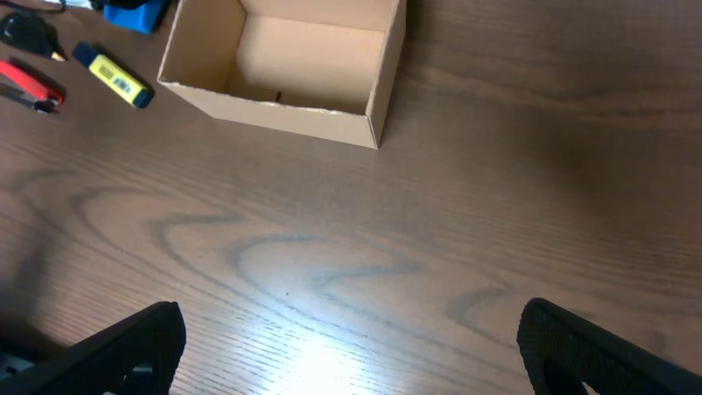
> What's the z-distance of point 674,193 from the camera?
Depth: 32.9 cm.
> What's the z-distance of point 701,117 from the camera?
Depth: 33.4 cm.
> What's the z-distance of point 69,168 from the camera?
Depth: 42.4 cm.
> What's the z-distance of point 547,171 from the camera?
Depth: 34.7 cm.
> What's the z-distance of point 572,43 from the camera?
Depth: 36.0 cm.
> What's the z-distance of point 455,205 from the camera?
Depth: 35.6 cm.
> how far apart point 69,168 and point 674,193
Around 64.7 cm, point to point.
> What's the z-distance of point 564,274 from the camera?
About 33.3 cm.
